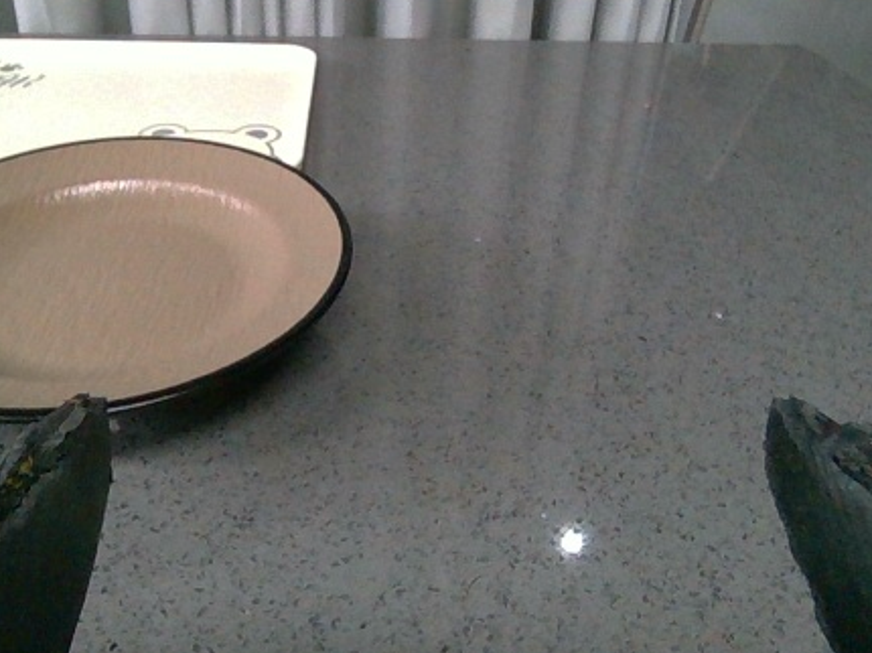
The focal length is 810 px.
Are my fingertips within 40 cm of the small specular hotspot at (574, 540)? yes
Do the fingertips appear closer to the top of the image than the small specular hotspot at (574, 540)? yes
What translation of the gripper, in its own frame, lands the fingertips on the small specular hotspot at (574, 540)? 7.0 cm right, 16.7 cm down, 11.9 cm forward
